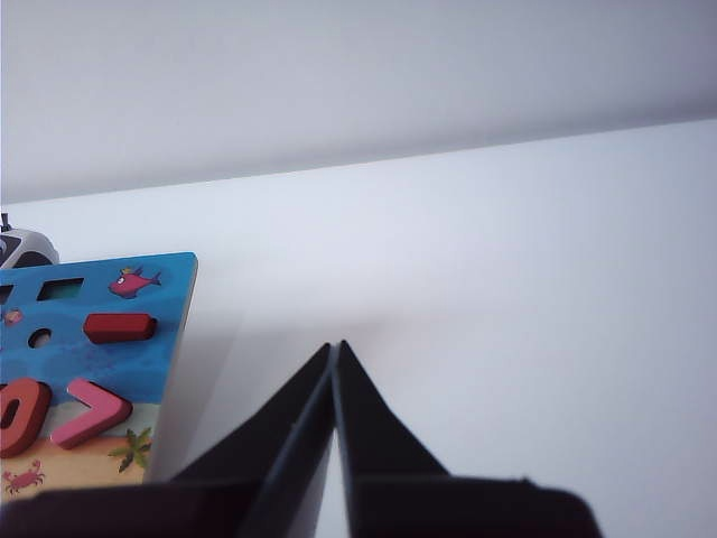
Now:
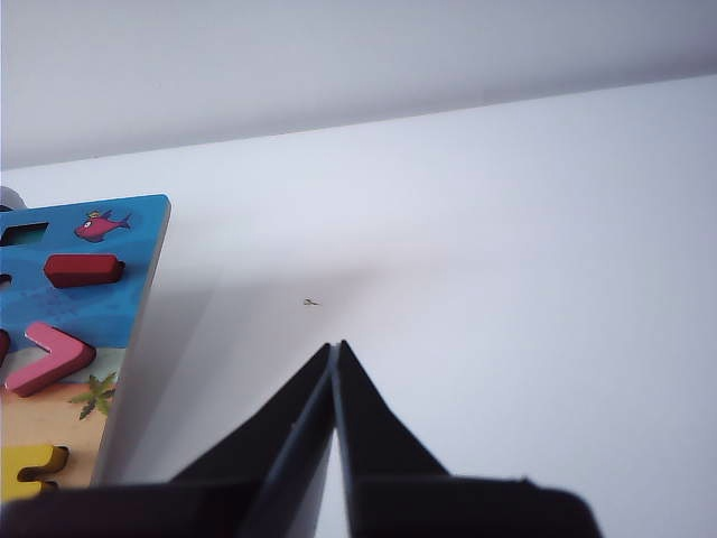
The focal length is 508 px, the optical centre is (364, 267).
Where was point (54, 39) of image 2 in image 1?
[77, 83]
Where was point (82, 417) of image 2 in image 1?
[121, 470]
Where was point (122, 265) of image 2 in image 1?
[155, 321]
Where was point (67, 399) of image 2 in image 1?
[107, 452]
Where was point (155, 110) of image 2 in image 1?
[173, 149]
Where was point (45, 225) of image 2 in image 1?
[80, 280]
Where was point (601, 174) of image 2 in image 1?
[600, 222]
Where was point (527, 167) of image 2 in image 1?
[530, 214]
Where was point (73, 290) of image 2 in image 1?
[109, 346]
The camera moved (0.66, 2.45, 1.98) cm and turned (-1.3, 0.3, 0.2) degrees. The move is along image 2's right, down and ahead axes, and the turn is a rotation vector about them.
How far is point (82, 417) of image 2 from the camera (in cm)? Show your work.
Same point in image 1: (121, 470)
Lens distortion: small
Without the rotation = (121, 470) rotated by (1.3, -0.3, -0.2) degrees = (121, 458)
Parallax in y = 458 - 417 = 41 px
Pixels from centre = 458 - 267 = 191 px
Depth = (focal length * move down - pixels from centre * move ahead) / parallax = (508 * 2.45 - 191 * 1.98) / 41 = (1244.6 - 378.18) / 41 = 866.42 / 41 = 21.1 cm
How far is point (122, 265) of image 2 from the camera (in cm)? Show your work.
Same point in image 1: (155, 321)
Lens distortion: small
Without the rotation = (155, 321) rotated by (1.3, -0.3, -0.2) degrees = (153, 310)
Parallax in y = 310 - 265 = 45 px
Pixels from centre = 310 - 267 = 43 px
Depth = (focal length * move down - pixels from centre * move ahead) / parallax = (508 * 2.45 - 43 * 1.98) / 45 = (1244.6 - 85.14) / 45 = 1159.46 / 45 = 25.8 cm
